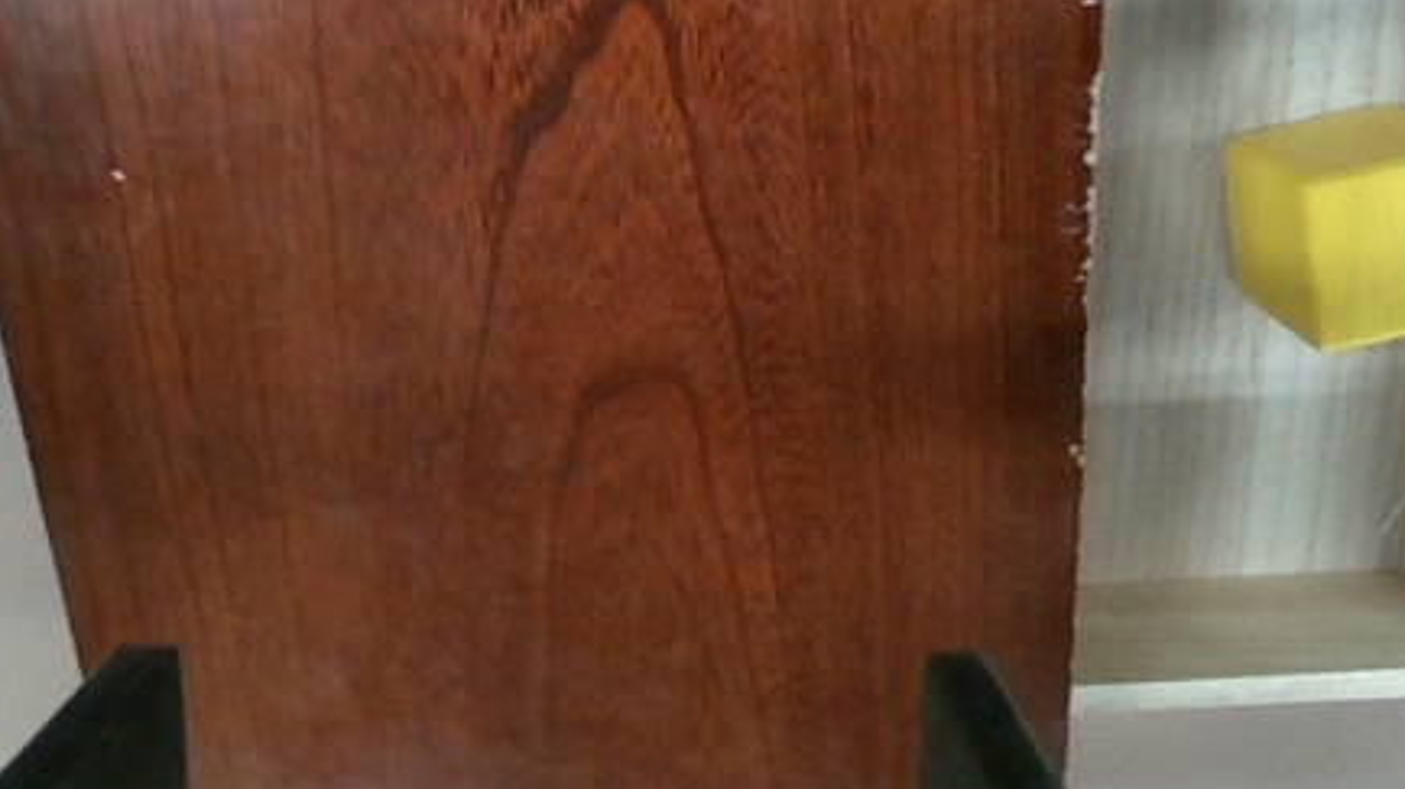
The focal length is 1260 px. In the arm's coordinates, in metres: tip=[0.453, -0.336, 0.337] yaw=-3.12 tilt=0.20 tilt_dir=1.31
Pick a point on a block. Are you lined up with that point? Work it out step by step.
Block: at (1367, 209)
Spot straight below the gripper: (616, 349)
Offset right in the image ≈ 0.188 m
Offset up in the image ≈ 0.022 m
Image right, in the arm's axes = (cos(yaw), sin(yaw)) = (cos(-3.12), sin(-3.12)) = (-1.000, -0.022)
Image up, in the arm's axes = (-sin(yaw), cos(yaw)) = (0.022, -1.000)
Move = offset right × image right + offset up × image up = 0.188 × (-1.000, -0.022) + 0.022 × (0.022, -1.000) = (-0.188, -0.026) m
New position = tip + move = (0.453, -0.336) + (-0.188, -0.026) = (0.265, -0.362) m
Length of the move = √((-0.188)² + (-0.026)²) = 0.190 m
Lined up (within 0.02 m)? 0.190 ≥ 0.02, so no
